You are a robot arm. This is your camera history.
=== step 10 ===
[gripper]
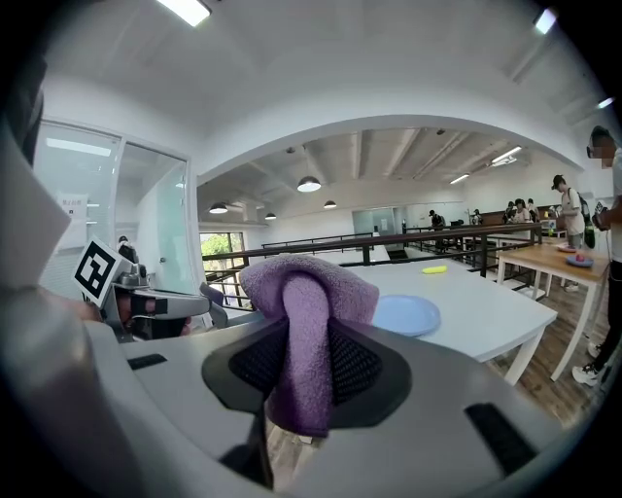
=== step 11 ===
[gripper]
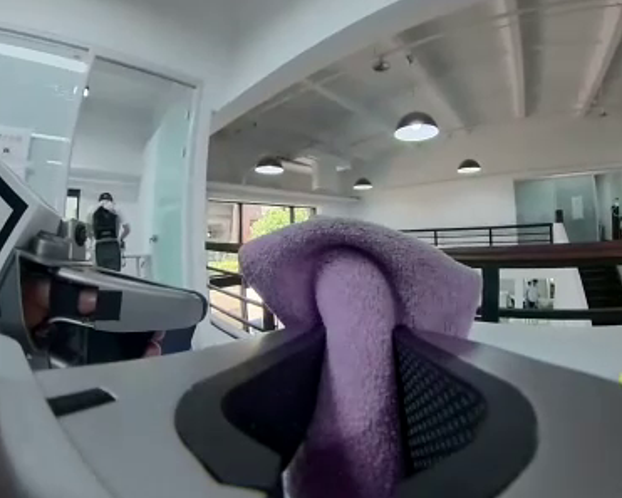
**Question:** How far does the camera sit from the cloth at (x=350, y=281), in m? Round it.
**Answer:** 0.1 m.

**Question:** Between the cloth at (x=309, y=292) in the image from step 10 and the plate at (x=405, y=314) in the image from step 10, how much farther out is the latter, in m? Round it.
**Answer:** 0.3 m.

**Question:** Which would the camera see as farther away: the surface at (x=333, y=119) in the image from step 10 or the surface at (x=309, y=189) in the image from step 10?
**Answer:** The surface at (x=309, y=189) in the image from step 10.

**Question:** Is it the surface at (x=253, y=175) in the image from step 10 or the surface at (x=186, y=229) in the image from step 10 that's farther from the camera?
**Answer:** The surface at (x=253, y=175) in the image from step 10.

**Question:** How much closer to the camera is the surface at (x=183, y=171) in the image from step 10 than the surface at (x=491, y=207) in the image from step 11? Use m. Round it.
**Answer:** 3.6 m.

